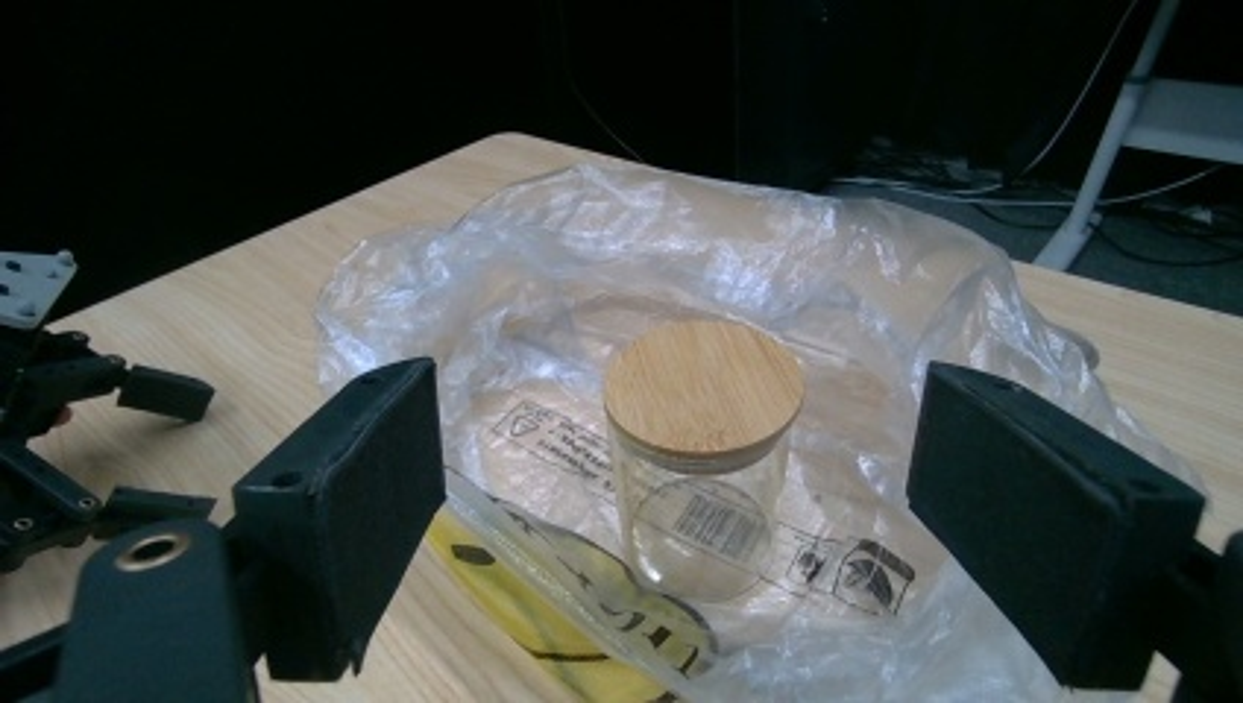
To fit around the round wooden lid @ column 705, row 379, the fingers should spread 6.5 cm.
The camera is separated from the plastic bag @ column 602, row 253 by 33.0 cm.
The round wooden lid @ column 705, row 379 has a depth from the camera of 21.5 cm.
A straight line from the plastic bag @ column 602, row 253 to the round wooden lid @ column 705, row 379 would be 13.5 cm long.
